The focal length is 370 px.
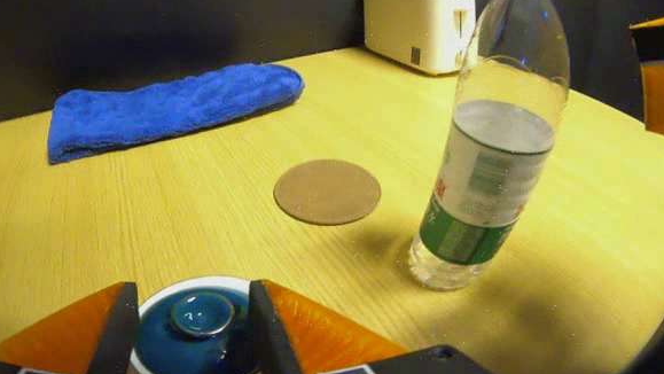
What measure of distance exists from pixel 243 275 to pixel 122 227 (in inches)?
4.64

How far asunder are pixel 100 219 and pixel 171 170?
97 mm

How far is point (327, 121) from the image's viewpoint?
446 mm

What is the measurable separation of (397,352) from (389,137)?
0.341 metres

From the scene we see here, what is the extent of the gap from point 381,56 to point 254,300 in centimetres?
62.8

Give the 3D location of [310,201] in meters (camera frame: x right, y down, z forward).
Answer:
(-0.018, 0.014, 0.318)

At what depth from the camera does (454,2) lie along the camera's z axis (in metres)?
0.508

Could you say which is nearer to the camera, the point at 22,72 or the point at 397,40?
the point at 22,72

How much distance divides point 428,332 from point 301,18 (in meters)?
0.556

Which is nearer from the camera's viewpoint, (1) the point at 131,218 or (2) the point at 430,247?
(2) the point at 430,247

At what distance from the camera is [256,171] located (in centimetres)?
35.3

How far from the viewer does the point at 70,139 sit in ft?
1.084

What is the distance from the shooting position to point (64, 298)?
199mm

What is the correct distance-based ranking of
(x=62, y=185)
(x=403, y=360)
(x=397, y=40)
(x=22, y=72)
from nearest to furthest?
1. (x=403, y=360)
2. (x=62, y=185)
3. (x=22, y=72)
4. (x=397, y=40)

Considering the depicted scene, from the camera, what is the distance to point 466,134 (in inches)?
7.23

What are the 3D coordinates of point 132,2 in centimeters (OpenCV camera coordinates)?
(-24.9, -28.0, 37.6)

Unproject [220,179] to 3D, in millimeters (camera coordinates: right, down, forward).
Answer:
(-105, -7, 337)

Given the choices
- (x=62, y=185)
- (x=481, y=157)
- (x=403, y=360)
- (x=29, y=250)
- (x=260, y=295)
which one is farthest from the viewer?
(x=62, y=185)

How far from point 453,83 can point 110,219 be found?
0.543 m

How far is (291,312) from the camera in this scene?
12.8 cm

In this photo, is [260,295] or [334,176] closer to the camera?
[260,295]

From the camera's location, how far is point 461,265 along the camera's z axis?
0.221 metres

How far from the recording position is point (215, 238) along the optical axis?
0.899 ft
